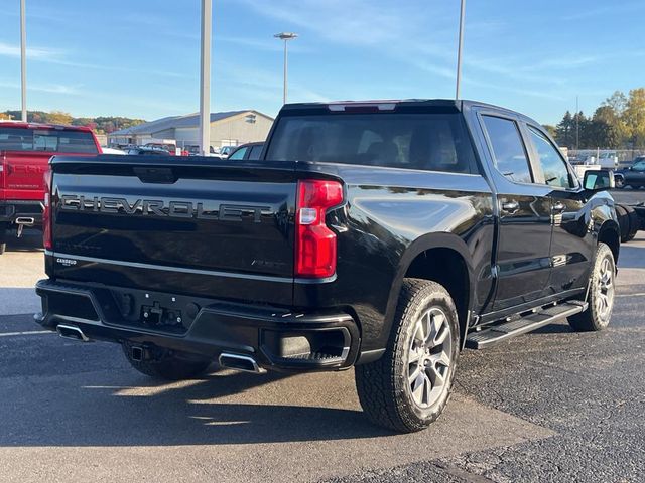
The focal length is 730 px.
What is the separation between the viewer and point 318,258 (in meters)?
3.60

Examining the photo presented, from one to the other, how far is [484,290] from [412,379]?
3.56ft

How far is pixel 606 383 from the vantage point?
5488 millimetres

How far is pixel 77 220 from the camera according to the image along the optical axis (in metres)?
4.33

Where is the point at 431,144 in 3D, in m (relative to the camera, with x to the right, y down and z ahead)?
(0.80, -0.71, 5.30)

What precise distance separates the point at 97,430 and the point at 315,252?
181cm

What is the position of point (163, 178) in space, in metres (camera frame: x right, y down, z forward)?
(-0.86, -0.34, 3.96)

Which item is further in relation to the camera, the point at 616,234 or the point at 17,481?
the point at 616,234

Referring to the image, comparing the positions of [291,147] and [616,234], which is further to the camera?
[616,234]

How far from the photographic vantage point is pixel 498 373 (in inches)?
225

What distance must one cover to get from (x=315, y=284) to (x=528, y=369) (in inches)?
115

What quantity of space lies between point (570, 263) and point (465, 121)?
1983mm

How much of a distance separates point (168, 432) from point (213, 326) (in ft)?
3.02

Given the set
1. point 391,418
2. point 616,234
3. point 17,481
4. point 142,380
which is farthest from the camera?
point 616,234

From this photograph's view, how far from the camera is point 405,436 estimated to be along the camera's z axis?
430 cm

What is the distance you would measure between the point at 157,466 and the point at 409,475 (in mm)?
1305

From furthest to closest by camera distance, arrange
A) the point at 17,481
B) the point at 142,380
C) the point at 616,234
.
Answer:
the point at 616,234 → the point at 142,380 → the point at 17,481

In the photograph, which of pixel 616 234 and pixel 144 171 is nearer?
pixel 144 171

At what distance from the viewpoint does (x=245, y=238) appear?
3711mm

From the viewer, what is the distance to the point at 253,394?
198 inches

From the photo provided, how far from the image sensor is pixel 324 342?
375cm

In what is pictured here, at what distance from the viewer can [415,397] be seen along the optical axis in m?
4.29

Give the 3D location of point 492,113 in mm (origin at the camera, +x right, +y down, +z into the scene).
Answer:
(1297, -982, 5562)
